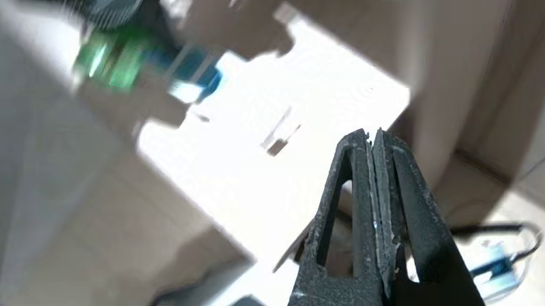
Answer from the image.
Operator: Find the distance between pixel [503, 58] and the camera. Measure in m.
Robot: Estimated at 0.602 meters.
Operator: Between pixel [157, 142] and pixel [155, 227], which is at greater depth?
Robot: Pixel [155, 227], it's more distant.
Operator: Which is closer to the camera if you compare pixel [365, 27] and pixel [468, 231]?
Robot: Going with pixel [365, 27].
